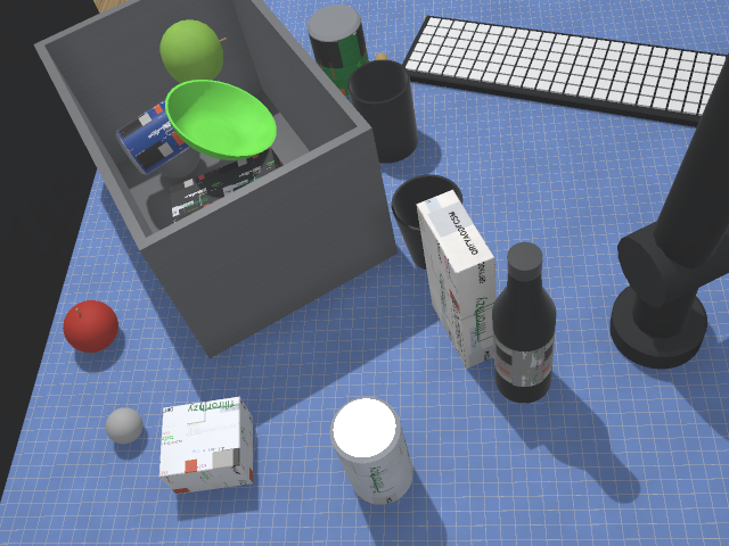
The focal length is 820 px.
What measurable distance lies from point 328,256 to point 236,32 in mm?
378

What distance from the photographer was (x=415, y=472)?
2.784ft

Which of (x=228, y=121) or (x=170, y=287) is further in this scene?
(x=228, y=121)

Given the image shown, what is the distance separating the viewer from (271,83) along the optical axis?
112.3cm

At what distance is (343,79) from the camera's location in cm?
114.5

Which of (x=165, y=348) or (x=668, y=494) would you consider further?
(x=165, y=348)

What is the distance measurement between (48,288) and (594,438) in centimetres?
117.6

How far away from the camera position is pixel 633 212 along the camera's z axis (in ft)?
3.248

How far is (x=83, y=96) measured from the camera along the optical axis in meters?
1.065

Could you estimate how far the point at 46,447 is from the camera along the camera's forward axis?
36.65 inches

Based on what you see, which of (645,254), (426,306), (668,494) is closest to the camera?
(645,254)

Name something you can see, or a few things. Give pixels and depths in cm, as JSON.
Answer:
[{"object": "bottle", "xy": [524, 328], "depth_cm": 75.2}, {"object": "box", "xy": [206, 446], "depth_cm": 84.2}, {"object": "ball", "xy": [124, 425], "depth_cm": 89.0}]

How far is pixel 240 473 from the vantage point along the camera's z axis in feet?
2.766

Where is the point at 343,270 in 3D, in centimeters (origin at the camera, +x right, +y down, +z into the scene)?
(-2.5, -0.3, 97.6)

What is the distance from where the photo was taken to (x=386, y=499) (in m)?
0.820

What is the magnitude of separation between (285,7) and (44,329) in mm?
789

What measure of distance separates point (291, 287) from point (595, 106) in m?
0.475

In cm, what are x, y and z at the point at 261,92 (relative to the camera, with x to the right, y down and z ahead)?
(-15.2, -26.6, 120.6)
